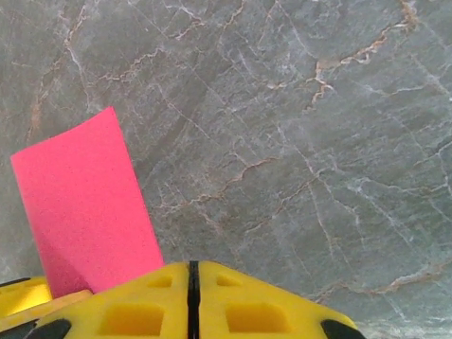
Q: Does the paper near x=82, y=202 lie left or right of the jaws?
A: left
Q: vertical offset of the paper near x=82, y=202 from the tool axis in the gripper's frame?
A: down 5.5 centimetres
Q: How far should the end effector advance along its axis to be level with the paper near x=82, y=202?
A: 11.1 centimetres
